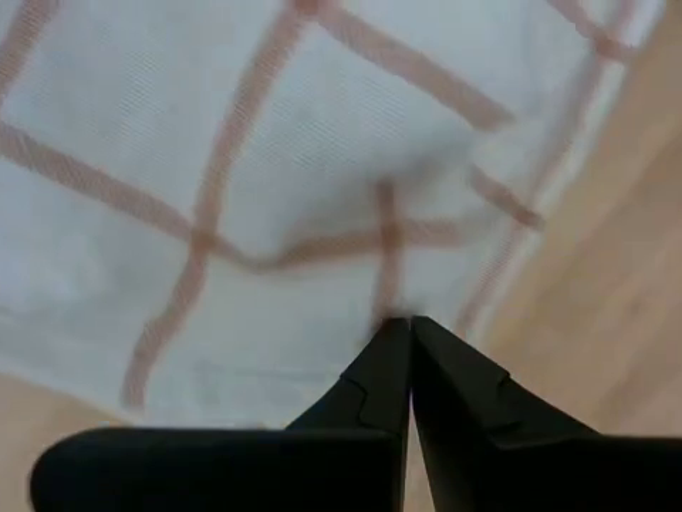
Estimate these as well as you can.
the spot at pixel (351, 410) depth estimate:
0.062 m.
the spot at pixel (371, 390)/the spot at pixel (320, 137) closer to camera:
The spot at pixel (371, 390).
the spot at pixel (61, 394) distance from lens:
0.122 m.
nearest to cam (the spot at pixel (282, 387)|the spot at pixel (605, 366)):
The spot at pixel (282, 387).
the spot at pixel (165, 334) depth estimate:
0.120 m.
